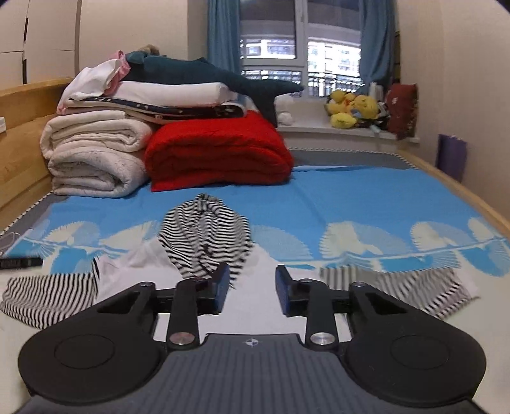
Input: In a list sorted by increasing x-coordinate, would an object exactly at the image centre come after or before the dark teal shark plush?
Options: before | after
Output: after
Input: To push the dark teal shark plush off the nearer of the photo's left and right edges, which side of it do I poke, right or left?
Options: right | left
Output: right
